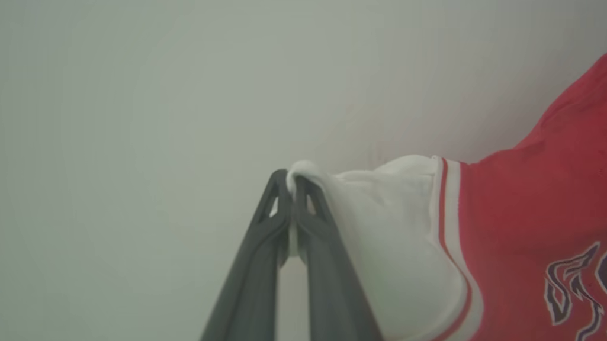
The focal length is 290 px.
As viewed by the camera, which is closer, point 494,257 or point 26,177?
point 494,257

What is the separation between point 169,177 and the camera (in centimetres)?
27.1

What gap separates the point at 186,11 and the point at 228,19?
0.04 metres

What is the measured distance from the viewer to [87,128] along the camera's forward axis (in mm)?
275

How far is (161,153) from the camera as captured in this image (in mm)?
269

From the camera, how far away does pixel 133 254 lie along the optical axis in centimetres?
27.8

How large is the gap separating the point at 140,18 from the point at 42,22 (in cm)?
8.3

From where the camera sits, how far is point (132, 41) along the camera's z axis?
25.8 cm

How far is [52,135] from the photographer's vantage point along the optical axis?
10.82 inches

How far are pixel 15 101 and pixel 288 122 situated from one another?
258mm

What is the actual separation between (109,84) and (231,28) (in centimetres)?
12.6

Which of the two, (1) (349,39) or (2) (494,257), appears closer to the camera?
(2) (494,257)

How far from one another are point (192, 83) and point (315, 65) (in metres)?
0.12

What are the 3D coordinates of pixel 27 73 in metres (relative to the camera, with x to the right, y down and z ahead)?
(-0.254, -0.089, 0.255)

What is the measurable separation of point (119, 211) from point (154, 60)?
14.3 cm

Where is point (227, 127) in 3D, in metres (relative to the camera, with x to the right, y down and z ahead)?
(-0.071, -0.040, 0.271)

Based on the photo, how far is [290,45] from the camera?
10.51 inches

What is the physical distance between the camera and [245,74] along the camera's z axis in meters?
0.27

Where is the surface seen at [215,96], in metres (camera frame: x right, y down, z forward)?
(-0.083, -0.071, 0.273)

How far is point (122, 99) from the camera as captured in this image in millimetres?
271
